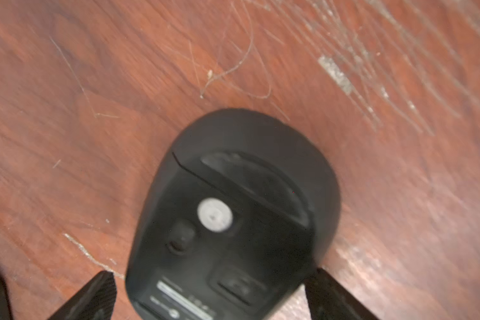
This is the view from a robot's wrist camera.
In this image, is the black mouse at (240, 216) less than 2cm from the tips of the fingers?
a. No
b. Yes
a
